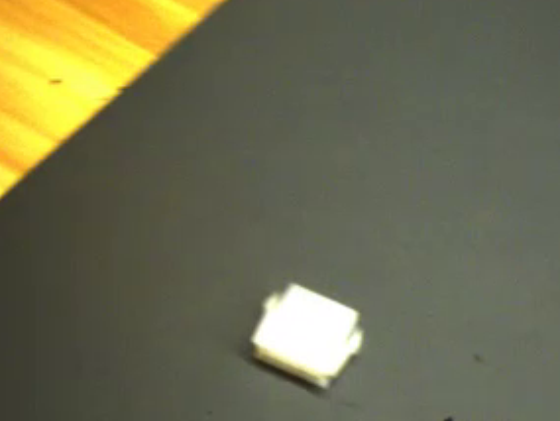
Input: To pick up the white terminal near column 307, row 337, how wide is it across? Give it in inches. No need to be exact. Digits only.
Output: 1
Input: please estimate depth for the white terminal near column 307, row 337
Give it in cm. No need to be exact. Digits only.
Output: 30
